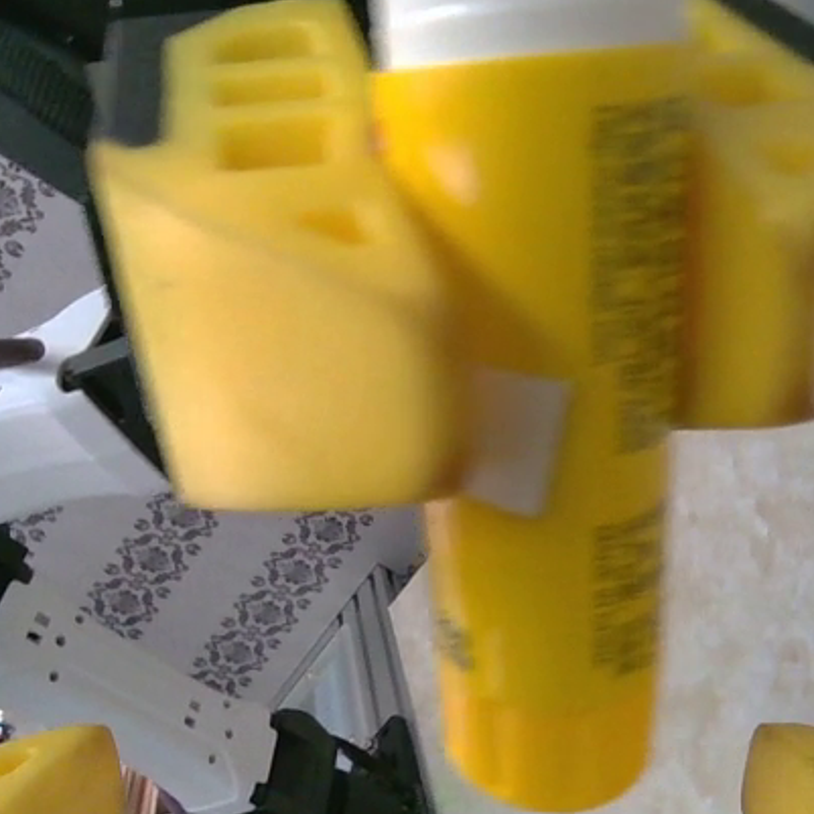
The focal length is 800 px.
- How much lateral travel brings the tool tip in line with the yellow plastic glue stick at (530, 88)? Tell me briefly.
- Approximately 6mm right.
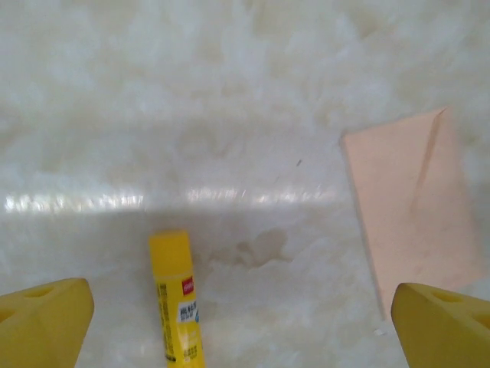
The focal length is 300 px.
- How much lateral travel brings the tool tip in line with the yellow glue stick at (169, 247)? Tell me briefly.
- Approximately 45mm left.
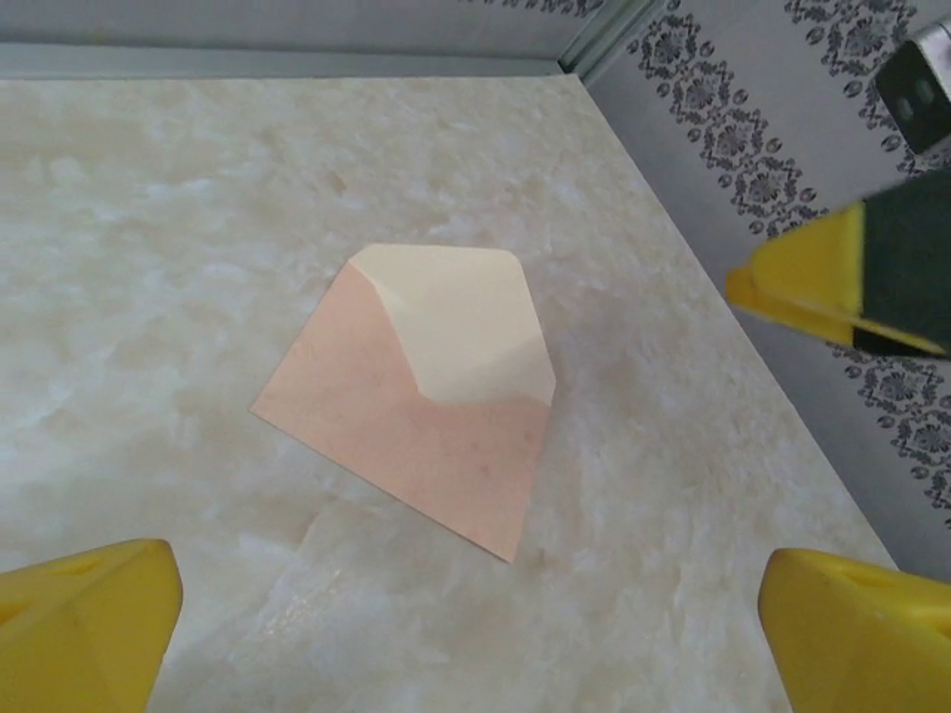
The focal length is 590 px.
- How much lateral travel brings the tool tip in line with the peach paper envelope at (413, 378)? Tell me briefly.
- Approximately 32mm left.
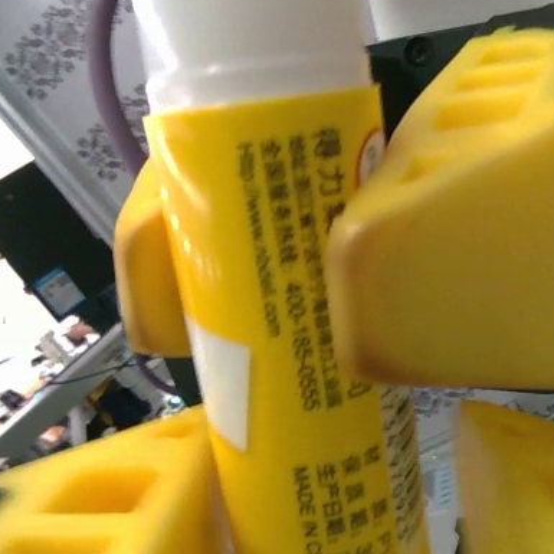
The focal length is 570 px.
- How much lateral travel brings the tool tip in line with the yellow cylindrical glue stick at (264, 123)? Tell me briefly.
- Approximately 8mm left.
